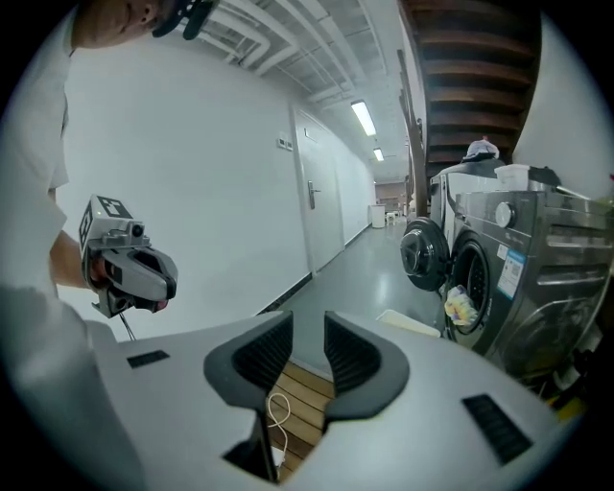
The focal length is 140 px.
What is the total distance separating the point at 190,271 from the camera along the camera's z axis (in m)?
0.671

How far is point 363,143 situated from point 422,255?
4.144 metres

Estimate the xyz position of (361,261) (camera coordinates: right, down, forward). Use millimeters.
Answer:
(786, 272, 2035)

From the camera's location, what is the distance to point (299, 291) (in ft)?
4.880

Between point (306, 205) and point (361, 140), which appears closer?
point (306, 205)

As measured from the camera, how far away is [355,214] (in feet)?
10.394

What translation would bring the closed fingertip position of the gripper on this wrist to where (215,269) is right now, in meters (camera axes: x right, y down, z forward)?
(-0.560, 0.115, 0.690)

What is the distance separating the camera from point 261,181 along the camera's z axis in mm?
1074

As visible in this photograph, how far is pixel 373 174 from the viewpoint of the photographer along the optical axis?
4.500 metres

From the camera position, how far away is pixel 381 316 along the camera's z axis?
0.785 m

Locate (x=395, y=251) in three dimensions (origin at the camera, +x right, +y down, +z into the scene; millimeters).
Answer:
(1465, 149, 2185)

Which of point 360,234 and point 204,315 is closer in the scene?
point 204,315

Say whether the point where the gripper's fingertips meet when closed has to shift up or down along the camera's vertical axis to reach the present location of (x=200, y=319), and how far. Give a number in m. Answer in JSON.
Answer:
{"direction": "down", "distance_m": 0.411}

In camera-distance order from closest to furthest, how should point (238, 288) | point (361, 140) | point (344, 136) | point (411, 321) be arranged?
point (411, 321) → point (238, 288) → point (344, 136) → point (361, 140)

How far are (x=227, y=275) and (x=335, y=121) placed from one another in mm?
3183

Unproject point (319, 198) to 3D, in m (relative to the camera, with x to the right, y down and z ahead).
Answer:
(0.162, -0.586, 1.838)

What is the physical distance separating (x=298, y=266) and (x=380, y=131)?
372.0 centimetres

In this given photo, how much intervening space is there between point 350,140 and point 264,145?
117.06 inches

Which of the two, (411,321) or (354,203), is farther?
(354,203)

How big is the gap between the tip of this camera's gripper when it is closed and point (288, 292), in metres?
1.334

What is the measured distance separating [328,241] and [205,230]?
161.2 cm

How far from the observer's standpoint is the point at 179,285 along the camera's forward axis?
2.020 ft

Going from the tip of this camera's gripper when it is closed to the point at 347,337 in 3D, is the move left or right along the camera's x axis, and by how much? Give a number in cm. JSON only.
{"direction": "right", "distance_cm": 3.5}

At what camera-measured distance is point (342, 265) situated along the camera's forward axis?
6.549ft

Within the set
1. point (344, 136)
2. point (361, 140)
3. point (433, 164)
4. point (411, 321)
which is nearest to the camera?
point (411, 321)

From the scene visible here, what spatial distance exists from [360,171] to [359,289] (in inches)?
137.38

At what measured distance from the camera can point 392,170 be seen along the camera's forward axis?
13.555ft
